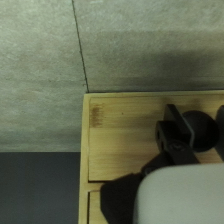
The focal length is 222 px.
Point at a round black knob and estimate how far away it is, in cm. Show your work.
Position in the image: (200, 130)
Opposite edges: (197, 110), (208, 150)
Apparent size = sqrt((208 - 197)^2 + (150 - 110)^2) = 41 px
Actual size: about 2.8 cm
Depth = focal length * actual size / apparent size = 222 * 2.8 / 41 = 15.2 cm
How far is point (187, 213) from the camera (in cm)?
6.6
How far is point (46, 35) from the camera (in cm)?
13.2
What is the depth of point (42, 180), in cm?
47.2
